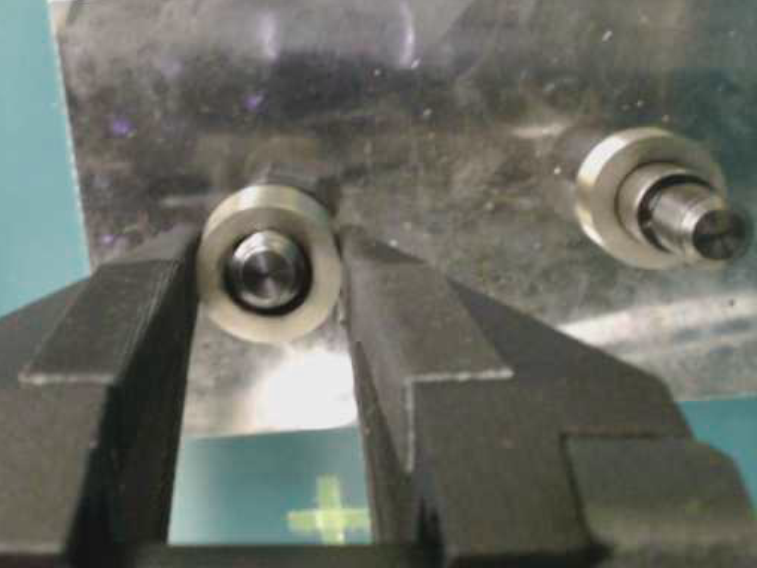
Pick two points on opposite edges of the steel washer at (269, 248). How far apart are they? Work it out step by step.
Physical size: about 2.6 cm
Opposite edges: (269, 185), (269, 342)
Size in pixels = 342 - 185 = 157 px
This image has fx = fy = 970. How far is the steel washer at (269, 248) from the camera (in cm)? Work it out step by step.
Depth = focal length * physical size / size in pixels = 970 * 2.6 / 157 = 16.1 cm
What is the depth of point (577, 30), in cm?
19.6
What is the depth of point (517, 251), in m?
0.21
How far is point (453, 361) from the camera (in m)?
0.10
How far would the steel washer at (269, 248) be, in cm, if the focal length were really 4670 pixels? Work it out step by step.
Depth = focal length * physical size / size in pixels = 4670 * 2.6 / 157 = 77.3 cm
